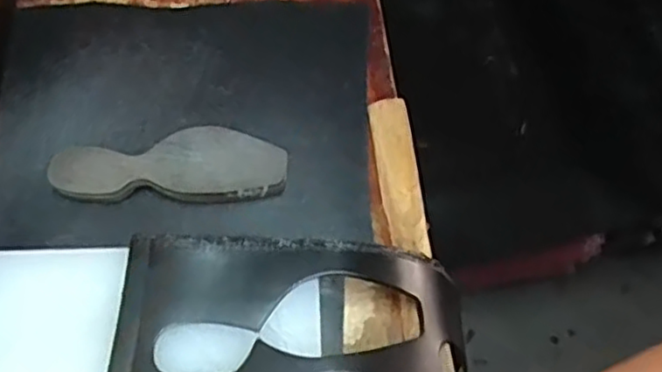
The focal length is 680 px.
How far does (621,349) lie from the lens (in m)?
1.49

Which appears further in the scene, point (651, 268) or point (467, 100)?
point (651, 268)

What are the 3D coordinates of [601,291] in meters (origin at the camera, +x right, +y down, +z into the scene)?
(0.617, 0.241, 1.558)

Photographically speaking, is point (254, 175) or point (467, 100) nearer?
point (254, 175)

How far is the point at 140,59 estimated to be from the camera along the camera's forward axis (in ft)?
2.27

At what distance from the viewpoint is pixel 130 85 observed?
67.3cm

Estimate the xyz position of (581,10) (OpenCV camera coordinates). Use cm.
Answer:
(52.7, -36.9, 143.9)

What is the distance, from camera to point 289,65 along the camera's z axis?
685 mm

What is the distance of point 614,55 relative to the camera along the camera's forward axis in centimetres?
139.6

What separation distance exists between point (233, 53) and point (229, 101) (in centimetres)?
5.7

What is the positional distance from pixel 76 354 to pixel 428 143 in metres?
0.89

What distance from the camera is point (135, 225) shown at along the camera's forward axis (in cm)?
59.2

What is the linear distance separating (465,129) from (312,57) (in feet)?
2.25

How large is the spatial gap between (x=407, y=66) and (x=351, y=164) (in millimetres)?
733

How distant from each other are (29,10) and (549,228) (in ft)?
3.16

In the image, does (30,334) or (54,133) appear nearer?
(30,334)

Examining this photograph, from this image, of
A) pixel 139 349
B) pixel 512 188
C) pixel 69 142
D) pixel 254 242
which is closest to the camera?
pixel 139 349

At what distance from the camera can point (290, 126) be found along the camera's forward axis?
0.65 metres

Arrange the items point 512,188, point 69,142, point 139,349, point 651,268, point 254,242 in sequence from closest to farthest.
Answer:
point 139,349 < point 254,242 < point 69,142 < point 512,188 < point 651,268

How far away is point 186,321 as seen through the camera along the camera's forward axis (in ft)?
1.66

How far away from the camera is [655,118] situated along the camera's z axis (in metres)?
1.34

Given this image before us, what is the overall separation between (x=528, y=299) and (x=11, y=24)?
1215 mm

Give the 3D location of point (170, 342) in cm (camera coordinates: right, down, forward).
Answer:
(-11.7, 11.4, 49.6)
